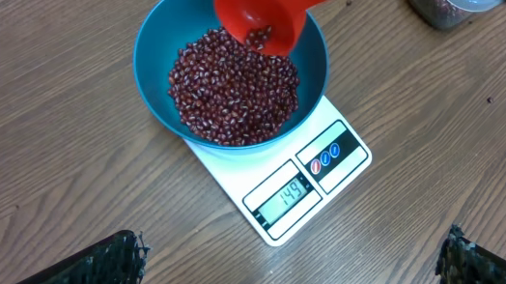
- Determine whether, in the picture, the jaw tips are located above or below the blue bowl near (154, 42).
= below
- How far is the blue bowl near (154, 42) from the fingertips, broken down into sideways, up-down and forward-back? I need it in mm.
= left by 126, up by 26 and forward by 220
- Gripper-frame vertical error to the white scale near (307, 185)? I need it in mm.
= down by 120
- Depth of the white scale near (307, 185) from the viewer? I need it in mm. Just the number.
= 334
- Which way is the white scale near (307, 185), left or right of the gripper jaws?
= right
